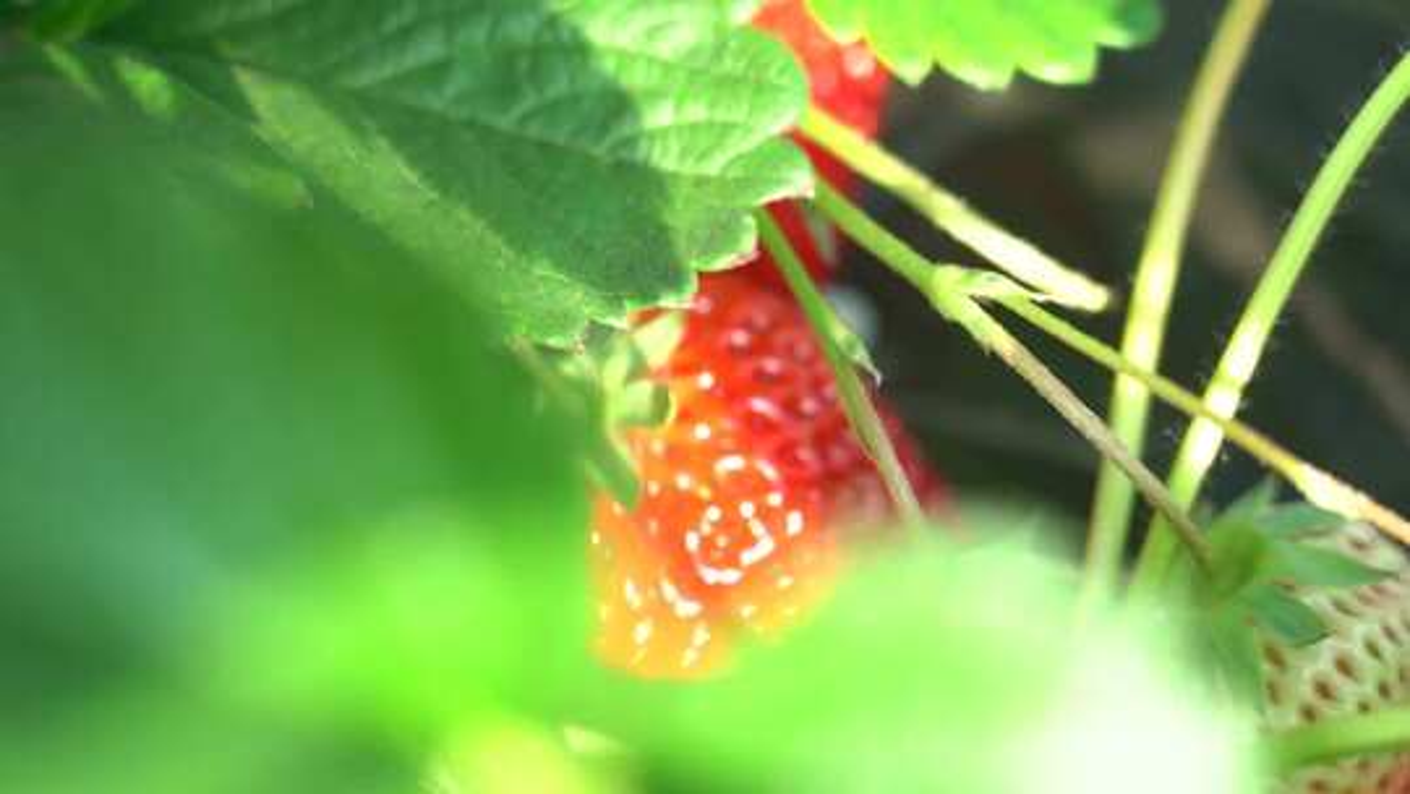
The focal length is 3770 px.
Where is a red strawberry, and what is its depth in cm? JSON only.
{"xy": [735, 492], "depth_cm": 35.1}
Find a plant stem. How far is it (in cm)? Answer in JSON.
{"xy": [1009, 356], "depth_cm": 26.9}
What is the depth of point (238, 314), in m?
0.15
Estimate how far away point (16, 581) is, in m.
0.15
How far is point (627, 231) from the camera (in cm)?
28.3
